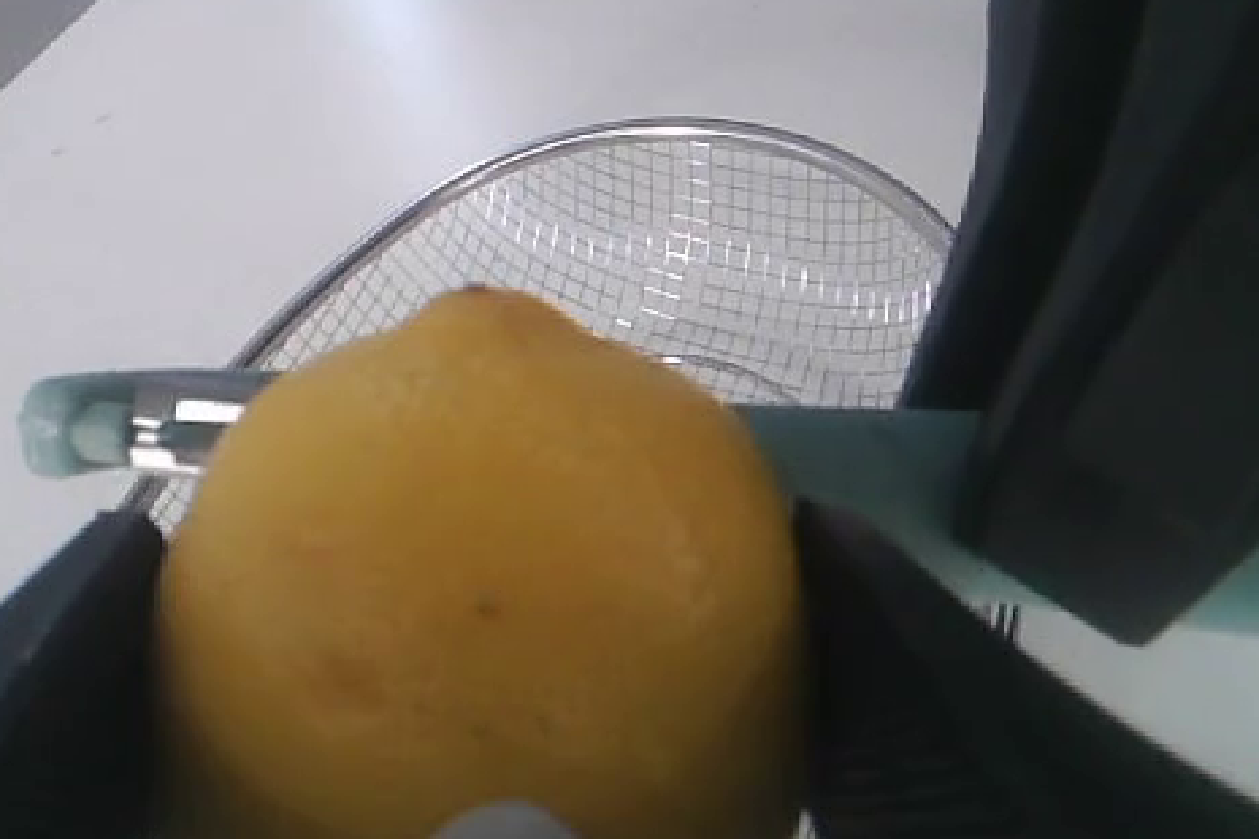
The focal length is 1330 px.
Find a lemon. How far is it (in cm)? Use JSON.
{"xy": [483, 631], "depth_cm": 8.6}
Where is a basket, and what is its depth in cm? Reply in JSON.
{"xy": [743, 253], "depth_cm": 37.7}
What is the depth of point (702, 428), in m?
0.100
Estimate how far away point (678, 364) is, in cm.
39.1
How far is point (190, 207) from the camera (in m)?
0.516
